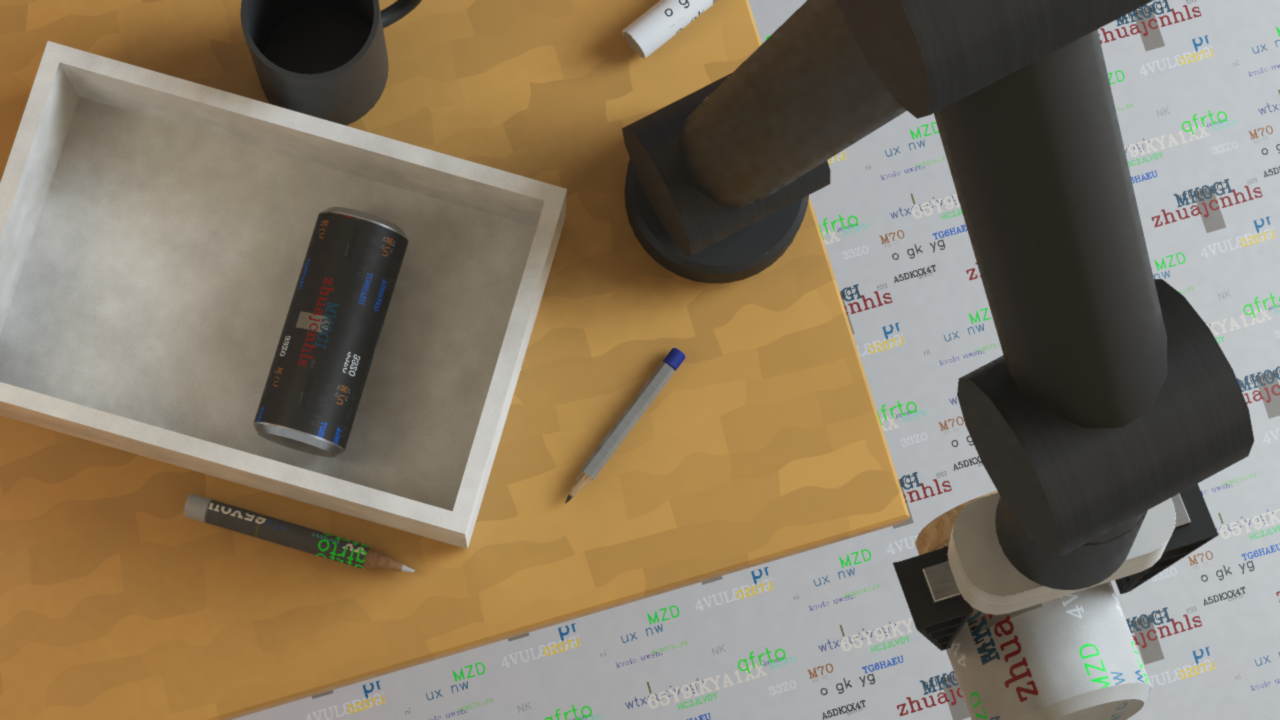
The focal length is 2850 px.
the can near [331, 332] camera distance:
1.58 meters
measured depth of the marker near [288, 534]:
1.60 meters
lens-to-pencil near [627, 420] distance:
1.62 meters
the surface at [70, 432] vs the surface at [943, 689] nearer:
the surface at [70, 432]
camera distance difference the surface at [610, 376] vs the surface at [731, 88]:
0.30 meters
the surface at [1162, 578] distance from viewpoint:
2.55 meters
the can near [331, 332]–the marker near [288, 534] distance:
0.12 meters
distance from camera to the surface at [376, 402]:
1.63 meters
